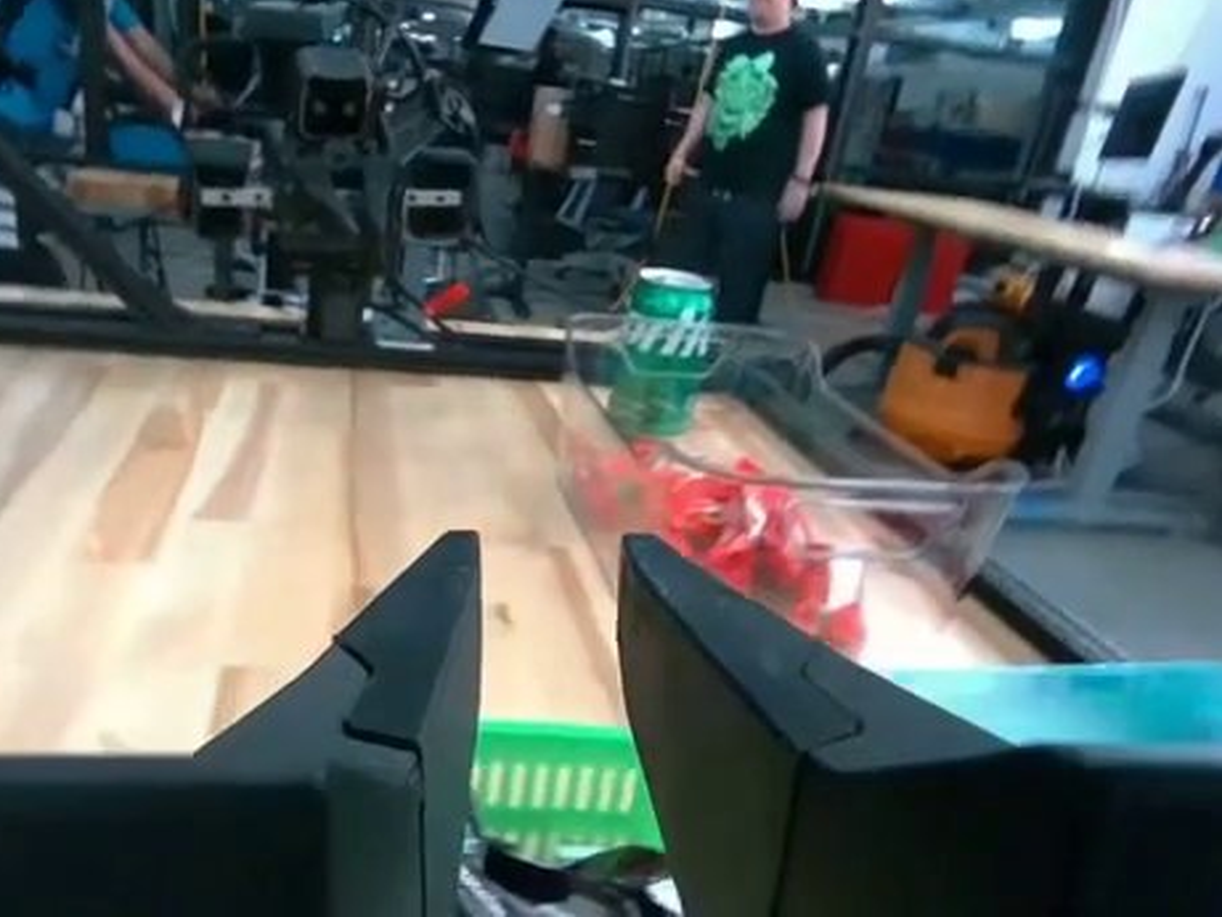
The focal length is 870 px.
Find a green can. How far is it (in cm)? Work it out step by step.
Location: (664, 337)
Opposite edges: (622, 346), (708, 364)
Span in pixels = √((708 − 622)² + (364 − 346)²) = 88 px
Physical span ≈ 6.5 cm
Distance = focal length × physical span ÷ span in pixels = 870 × 6.5 ÷ 88 = 64.3 cm
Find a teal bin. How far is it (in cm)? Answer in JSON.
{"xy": [1183, 703], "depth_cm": 32.0}
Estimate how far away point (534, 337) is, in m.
0.85
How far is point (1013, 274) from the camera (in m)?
3.72
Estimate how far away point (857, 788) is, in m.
0.05
